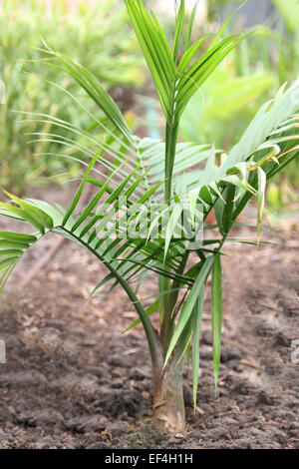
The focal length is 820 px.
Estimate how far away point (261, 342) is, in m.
1.851
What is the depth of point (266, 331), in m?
1.867
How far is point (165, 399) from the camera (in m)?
1.526
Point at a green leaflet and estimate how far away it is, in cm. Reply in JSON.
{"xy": [216, 314], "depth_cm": 137.1}
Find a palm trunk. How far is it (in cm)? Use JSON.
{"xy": [168, 398], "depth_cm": 152.5}
